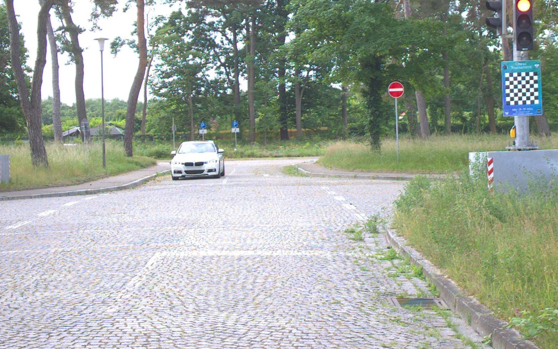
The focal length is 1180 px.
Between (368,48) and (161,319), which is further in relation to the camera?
(368,48)

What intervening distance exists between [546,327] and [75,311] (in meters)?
4.12

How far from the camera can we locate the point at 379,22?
4519 centimetres

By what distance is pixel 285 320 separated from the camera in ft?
32.2

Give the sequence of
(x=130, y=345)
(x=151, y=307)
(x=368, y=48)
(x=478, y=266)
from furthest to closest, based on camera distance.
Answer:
1. (x=368, y=48)
2. (x=478, y=266)
3. (x=151, y=307)
4. (x=130, y=345)

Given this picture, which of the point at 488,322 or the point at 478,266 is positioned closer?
the point at 488,322

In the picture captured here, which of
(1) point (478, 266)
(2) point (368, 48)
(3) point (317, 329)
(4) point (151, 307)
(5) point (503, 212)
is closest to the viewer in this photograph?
(3) point (317, 329)

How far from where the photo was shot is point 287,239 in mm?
16908

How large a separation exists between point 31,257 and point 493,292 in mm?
7191

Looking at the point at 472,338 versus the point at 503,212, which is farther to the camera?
the point at 503,212

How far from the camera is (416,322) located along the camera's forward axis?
994cm

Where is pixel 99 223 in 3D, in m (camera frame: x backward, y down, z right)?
(-20.79, 0.86, -3.17)

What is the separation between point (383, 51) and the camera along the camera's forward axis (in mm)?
45186

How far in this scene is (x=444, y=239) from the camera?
13.7m

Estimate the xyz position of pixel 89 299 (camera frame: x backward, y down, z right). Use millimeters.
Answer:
(-10982, 1158, -1764)

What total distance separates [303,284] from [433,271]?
5.11 ft

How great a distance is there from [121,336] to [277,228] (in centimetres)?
1006

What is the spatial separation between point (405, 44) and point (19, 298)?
3516 centimetres

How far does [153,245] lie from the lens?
53.5 feet

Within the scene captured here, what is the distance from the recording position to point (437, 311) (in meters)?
11.0

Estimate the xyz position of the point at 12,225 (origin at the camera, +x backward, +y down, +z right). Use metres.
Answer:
(-21.21, 0.91, -4.80)

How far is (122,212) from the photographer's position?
2374 cm

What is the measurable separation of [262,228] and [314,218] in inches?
94.5
